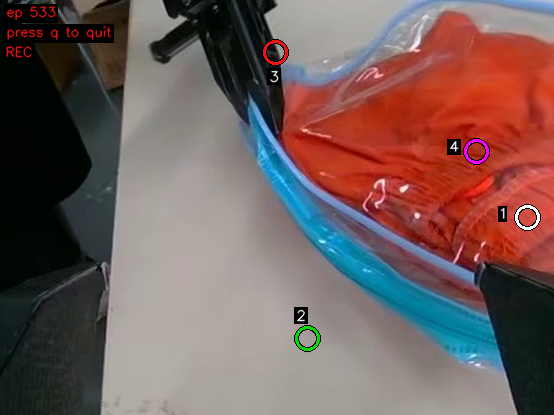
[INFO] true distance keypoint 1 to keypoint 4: 4.2 centimetres
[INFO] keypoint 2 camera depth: 25.0 centimetres
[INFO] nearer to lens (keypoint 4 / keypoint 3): keypoint 4
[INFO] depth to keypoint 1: 19.7 centimetres
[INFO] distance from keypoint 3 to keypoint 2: 14.3 centimetres
